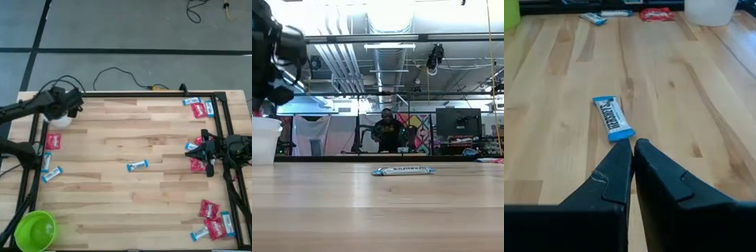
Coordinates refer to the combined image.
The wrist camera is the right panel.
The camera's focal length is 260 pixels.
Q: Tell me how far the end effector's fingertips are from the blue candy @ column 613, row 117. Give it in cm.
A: 23.0 centimetres
